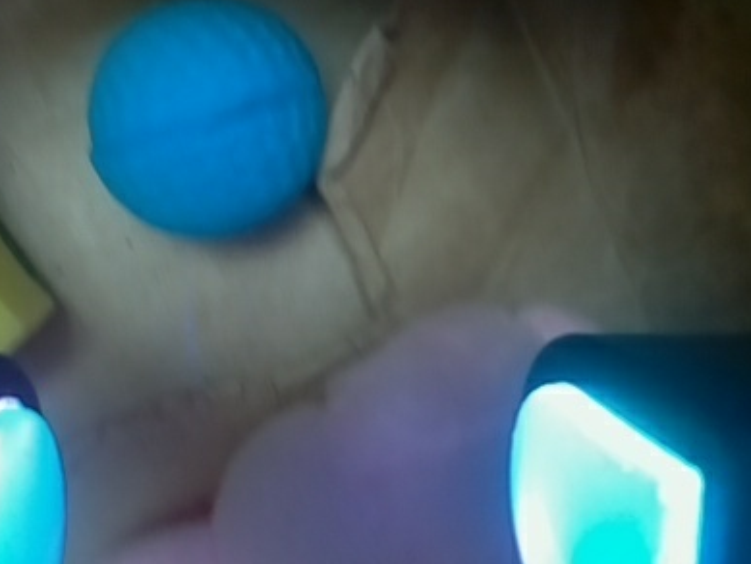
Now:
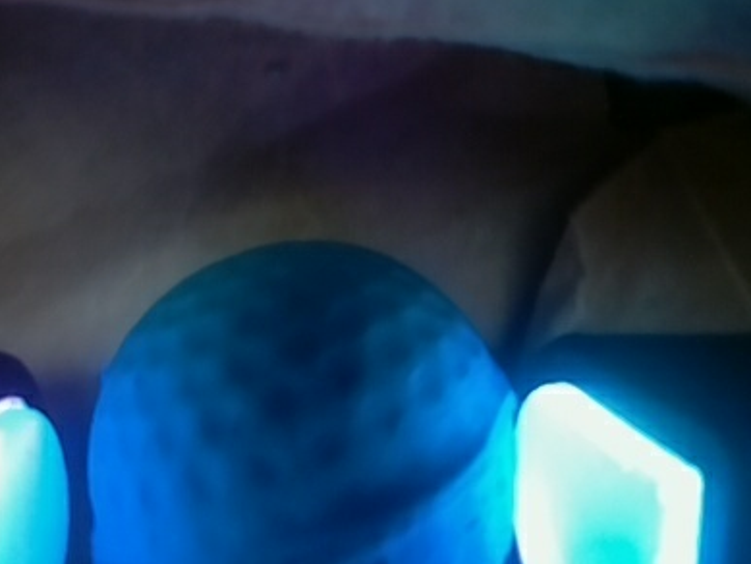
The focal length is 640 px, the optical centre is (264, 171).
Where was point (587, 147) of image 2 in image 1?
out of view
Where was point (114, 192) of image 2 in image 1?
out of view
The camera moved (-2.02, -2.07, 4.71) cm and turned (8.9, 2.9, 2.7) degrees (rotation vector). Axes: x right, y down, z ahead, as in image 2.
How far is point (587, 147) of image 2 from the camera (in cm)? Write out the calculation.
Same point in image 1: out of view, so can't triangulate
Depth by eye ≈ 9.4 cm
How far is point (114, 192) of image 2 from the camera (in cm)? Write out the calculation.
Same point in image 1: out of view, so can't triangulate
Depth by eye ≈ 8.4 cm
